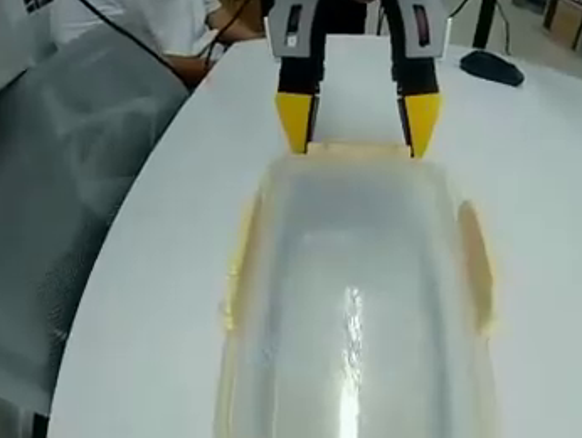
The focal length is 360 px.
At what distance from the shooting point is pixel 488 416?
15.4cm

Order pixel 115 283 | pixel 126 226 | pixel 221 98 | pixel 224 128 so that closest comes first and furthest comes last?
pixel 115 283, pixel 126 226, pixel 224 128, pixel 221 98

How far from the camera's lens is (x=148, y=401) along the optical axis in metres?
0.19

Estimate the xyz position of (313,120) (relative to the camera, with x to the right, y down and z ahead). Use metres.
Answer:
(0.012, -0.061, 0.211)

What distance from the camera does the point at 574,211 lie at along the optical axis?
0.857 feet

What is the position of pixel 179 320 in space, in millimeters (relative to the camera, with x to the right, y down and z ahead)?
(-78, 65, 227)

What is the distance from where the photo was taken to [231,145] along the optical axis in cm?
36.1

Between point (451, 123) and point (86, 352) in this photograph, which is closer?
point (86, 352)

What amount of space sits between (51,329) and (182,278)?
0.449ft

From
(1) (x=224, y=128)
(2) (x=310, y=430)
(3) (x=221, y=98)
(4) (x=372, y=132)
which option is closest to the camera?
(2) (x=310, y=430)

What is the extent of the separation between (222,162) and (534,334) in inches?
11.98

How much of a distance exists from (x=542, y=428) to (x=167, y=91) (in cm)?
53.8

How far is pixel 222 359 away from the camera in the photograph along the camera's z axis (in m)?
0.20

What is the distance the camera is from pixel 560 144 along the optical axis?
0.34 meters

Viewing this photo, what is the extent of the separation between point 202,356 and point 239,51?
1.769 ft

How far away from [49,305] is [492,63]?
2.069 ft

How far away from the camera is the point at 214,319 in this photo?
0.22 meters

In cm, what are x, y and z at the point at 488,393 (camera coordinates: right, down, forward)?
(11.4, 9.7, 16.2)

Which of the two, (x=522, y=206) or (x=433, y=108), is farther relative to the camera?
(x=522, y=206)

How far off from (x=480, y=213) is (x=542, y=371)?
0.458 ft

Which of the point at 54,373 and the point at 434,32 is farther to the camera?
the point at 54,373

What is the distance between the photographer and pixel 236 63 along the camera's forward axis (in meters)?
0.54

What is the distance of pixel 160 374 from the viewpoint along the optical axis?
0.20m
